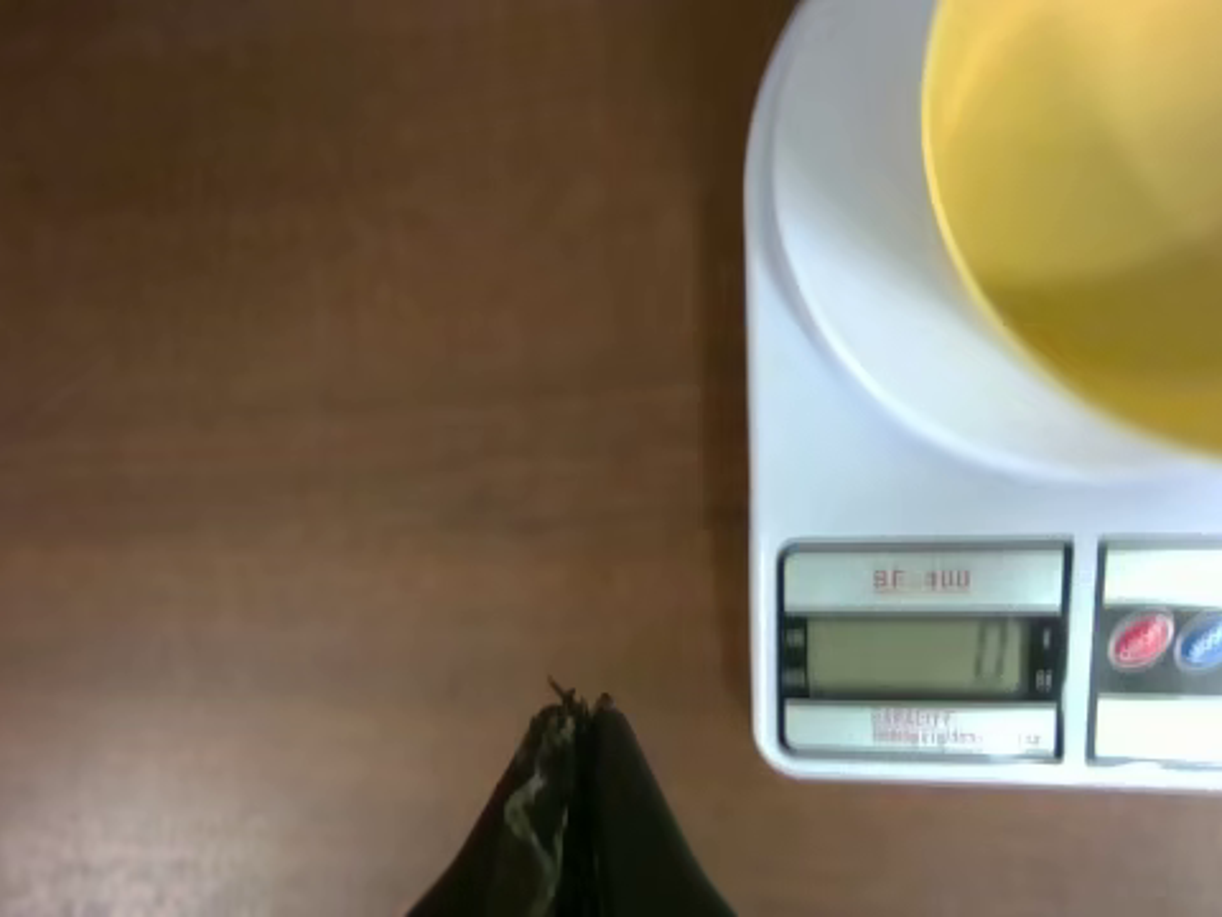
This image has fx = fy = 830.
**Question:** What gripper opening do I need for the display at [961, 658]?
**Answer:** about 1.8 centimetres

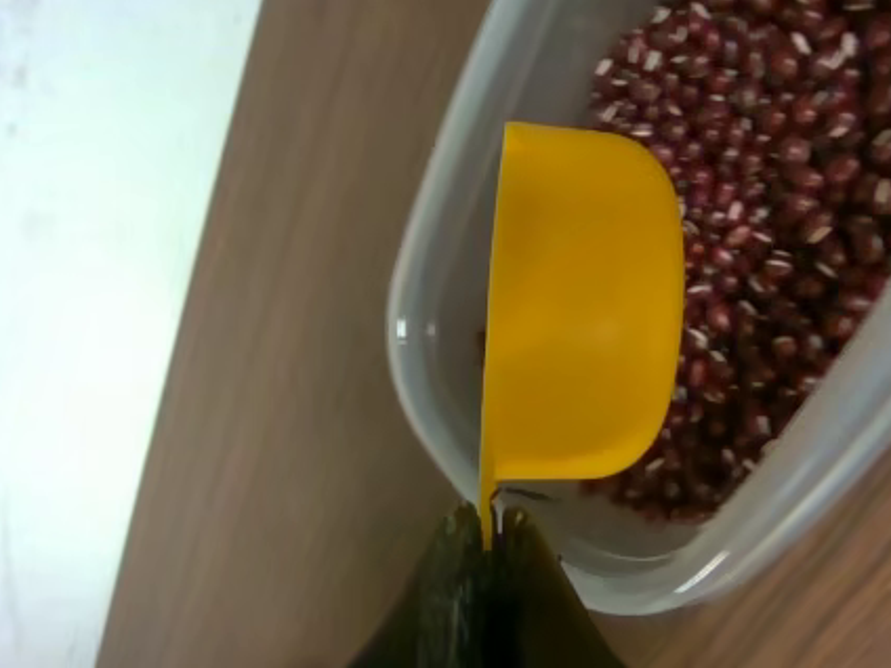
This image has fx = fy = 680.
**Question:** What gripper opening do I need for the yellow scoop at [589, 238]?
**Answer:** about 3.0 centimetres

